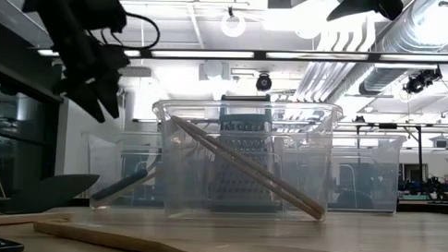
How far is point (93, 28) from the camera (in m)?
0.55
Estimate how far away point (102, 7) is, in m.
0.53
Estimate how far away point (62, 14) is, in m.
0.49
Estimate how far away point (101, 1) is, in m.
0.53
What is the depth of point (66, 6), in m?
0.49
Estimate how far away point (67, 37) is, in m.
0.49
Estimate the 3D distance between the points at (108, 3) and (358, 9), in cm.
42.9
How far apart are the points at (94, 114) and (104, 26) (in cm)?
16.3
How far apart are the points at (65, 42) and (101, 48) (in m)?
0.06
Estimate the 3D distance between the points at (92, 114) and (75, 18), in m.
0.16
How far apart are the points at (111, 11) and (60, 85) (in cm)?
16.3
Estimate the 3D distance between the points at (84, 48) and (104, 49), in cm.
4.1
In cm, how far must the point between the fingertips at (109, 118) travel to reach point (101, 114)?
2.5
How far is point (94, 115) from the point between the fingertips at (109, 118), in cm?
2.9
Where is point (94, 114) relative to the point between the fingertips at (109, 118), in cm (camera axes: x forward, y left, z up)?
0.1, 2.8, 0.7
